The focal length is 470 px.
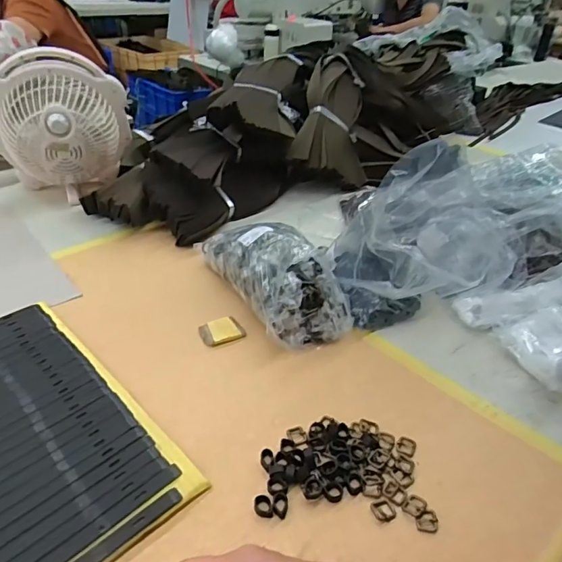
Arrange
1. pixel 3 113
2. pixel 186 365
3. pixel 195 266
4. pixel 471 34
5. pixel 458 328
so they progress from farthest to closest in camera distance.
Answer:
pixel 471 34
pixel 3 113
pixel 195 266
pixel 458 328
pixel 186 365

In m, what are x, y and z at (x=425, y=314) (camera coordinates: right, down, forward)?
(0.221, 0.051, 0.720)

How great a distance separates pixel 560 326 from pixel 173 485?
540mm

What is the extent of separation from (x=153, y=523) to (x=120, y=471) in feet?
0.208

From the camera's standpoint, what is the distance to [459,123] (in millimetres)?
1438

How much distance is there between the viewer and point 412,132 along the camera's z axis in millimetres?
1266

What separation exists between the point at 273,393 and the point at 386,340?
0.635 feet

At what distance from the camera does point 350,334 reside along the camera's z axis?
67.2 centimetres

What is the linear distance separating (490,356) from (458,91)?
116.1 centimetres

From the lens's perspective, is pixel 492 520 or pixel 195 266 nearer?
pixel 492 520

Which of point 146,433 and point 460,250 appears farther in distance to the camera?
point 460,250

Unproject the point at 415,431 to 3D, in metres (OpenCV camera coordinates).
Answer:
(0.155, 0.173, 0.542)

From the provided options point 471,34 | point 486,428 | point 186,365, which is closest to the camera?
point 486,428

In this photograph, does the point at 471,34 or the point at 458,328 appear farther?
the point at 471,34

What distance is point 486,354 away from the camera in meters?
0.657

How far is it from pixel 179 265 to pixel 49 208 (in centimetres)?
33.9

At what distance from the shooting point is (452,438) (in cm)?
52.8

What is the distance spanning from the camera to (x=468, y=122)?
4.942 feet

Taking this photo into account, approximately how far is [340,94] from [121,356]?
33.42 inches

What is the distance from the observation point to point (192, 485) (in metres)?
0.466

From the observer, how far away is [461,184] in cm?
76.6

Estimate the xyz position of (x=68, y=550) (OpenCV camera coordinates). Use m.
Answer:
(-0.184, 0.234, 0.408)

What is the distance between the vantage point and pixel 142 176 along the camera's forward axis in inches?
36.18
